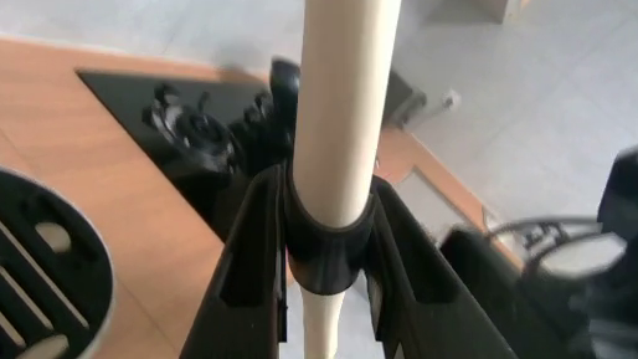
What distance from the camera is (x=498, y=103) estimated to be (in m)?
1.47

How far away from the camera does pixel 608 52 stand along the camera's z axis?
1.31 meters

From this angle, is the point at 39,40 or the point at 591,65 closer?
the point at 39,40

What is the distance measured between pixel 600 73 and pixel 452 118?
449mm

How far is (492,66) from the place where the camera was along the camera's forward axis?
1.46 metres

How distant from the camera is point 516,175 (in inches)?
57.67

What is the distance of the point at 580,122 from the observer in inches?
53.82

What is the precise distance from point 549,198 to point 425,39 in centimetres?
70.7

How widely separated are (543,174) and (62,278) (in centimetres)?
151.7

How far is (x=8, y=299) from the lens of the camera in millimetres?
178

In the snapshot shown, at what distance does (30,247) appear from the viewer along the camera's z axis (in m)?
0.20

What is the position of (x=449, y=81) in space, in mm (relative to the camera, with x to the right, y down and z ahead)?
(468, -353, 1524)

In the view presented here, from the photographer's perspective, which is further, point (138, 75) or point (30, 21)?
point (138, 75)

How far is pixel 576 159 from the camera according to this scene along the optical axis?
4.532 feet

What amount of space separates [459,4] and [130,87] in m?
1.22

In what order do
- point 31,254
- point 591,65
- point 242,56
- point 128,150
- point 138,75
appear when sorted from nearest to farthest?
point 31,254
point 128,150
point 138,75
point 242,56
point 591,65

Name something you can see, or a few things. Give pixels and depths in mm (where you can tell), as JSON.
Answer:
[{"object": "black cooktop", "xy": [127, 95], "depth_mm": 670}, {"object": "white utensil", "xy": [345, 86]}]

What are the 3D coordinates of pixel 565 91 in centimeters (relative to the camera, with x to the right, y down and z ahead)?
(79.1, -28.3, 137.6)
